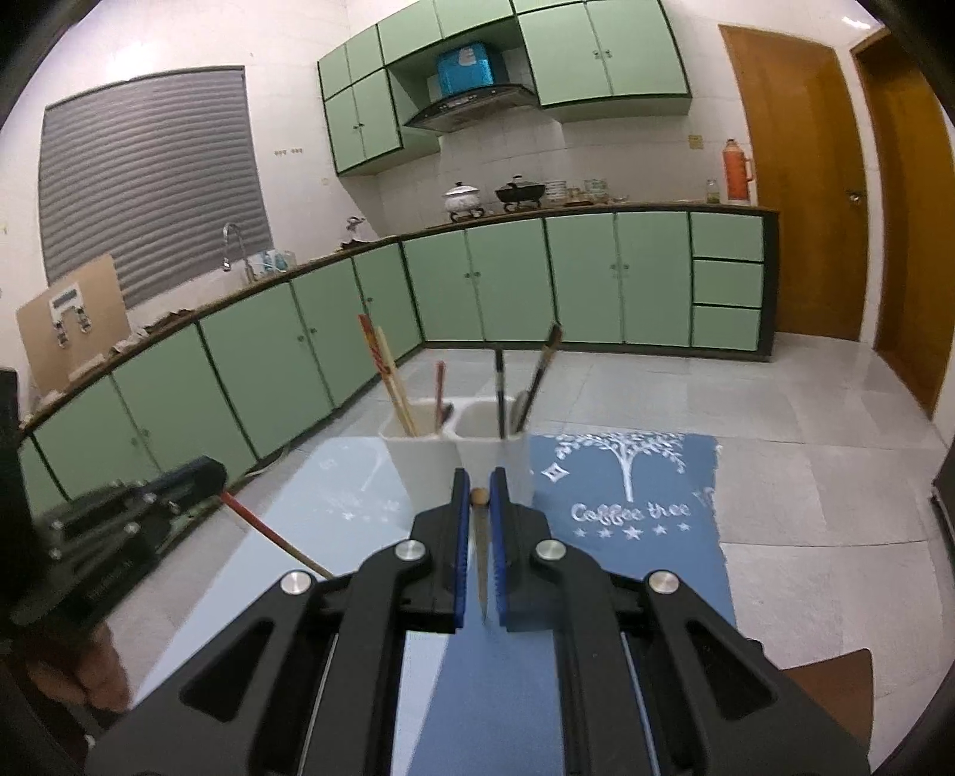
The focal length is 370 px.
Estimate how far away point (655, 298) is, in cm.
163.2
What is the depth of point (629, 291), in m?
1.680
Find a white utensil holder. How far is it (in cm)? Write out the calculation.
Location: (482, 451)
Endpoints: (458, 454), (529, 450)
Size in pixels = sqrt((529 - 458)^2 + (454 - 450)^2) = 71 px
True size ≈ 6.7 cm
Distance = focal length * true size / size in pixels = 370 * 6.7 / 71 = 34.9 cm
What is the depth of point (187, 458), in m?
1.123
